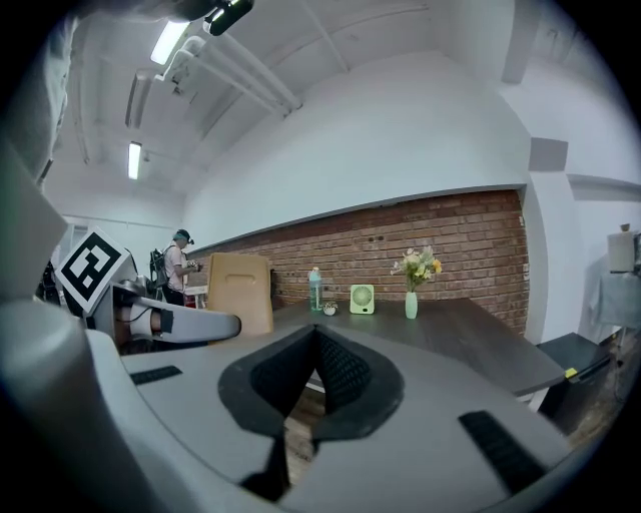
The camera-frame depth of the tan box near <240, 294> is 17 cm.
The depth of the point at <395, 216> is 97 cm.
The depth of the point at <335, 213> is 111 cm.
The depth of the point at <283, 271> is 144 cm.
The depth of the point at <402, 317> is 66 cm.
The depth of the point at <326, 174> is 110 cm.
